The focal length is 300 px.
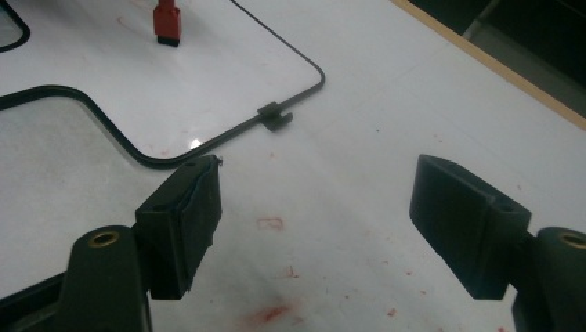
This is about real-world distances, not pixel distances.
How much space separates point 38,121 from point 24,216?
5.6cm

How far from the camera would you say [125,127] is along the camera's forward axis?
6.57 inches

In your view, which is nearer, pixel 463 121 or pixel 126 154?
pixel 126 154

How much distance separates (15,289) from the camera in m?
0.114

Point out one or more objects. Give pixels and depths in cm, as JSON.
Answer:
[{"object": "small black clip", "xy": [274, 116], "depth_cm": 20.2}]

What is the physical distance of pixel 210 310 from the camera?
5.04 inches

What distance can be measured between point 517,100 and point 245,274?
1.146ft

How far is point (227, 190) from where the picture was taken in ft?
0.539

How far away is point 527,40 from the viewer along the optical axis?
1.334 m

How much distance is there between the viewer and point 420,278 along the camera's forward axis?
0.544 feet

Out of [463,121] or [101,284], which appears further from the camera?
[463,121]

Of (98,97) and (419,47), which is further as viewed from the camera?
(419,47)

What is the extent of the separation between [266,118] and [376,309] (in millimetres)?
129

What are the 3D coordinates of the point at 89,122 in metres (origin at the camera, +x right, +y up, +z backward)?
(-0.112, 0.024, -0.165)

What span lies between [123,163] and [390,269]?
153mm

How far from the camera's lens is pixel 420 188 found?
95mm

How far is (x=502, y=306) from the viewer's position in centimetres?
17.0

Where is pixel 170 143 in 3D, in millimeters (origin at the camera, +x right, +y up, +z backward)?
(-69, 13, -169)
